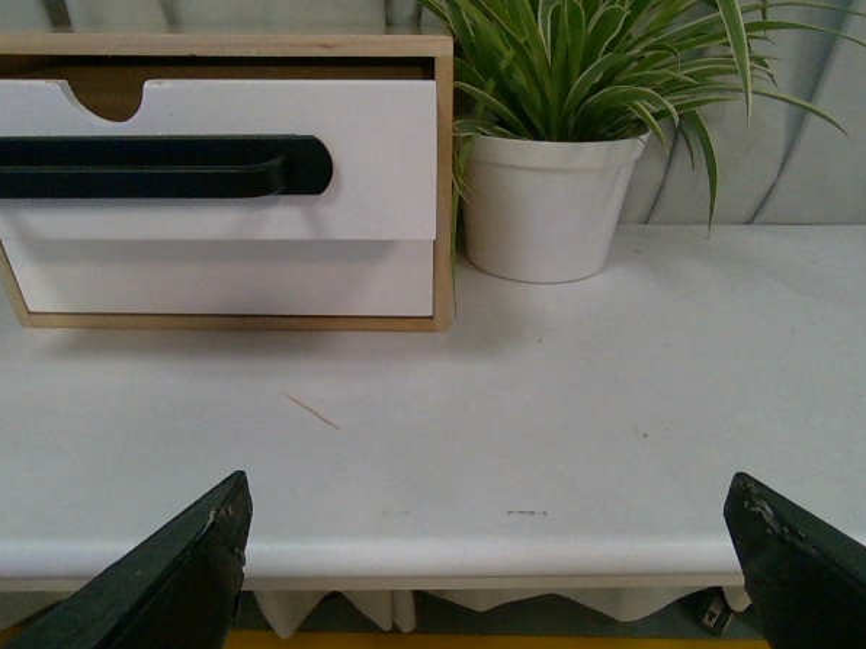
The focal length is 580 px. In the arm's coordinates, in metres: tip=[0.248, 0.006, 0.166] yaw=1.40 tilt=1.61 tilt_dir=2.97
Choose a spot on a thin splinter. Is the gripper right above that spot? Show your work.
Thin splinter: at (310, 410)
Where the gripper would land: below the image
Gap right in the image ≈ -0.088 m
Gap up in the image ≈ 0.235 m
Image right, in the arm's axes = (cos(yaw), sin(yaw)) = (cos(1.40), sin(1.40)) = (0.170, 0.985)
Image up, in the arm's axes = (-sin(yaw), cos(yaw)) = (-0.985, 0.170)
Move = gap right × image right + gap up × image up = -0.088 × (0.170, 0.985) + 0.235 × (-0.985, 0.170) = (-0.246, -0.047) m
Target = tip + move = (0.248, 0.006) + (-0.246, -0.047) = (0.002, -0.041) m
Length of the move = √((-0.246)² + (-0.047)²) = 0.250 m
Lined up (within 0.02 m)? 0.250 ≥ 0.02, so no
